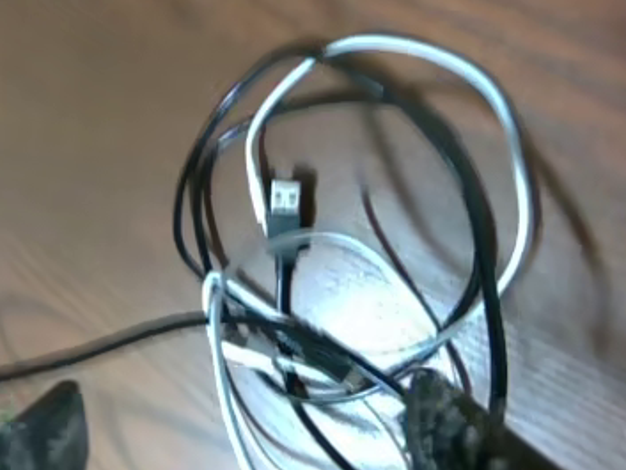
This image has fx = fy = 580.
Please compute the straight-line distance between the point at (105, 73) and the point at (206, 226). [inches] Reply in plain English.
Approximately 4.0 inches.
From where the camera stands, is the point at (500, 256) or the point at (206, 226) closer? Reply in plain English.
The point at (500, 256), I think.
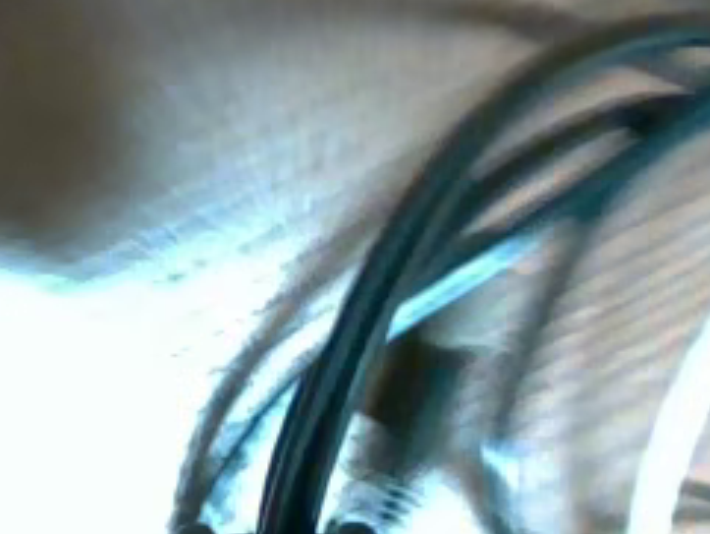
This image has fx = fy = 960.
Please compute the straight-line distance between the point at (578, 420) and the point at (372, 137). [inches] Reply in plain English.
Approximately 2.5 inches.
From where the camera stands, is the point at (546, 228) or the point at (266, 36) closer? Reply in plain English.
The point at (266, 36), I think.
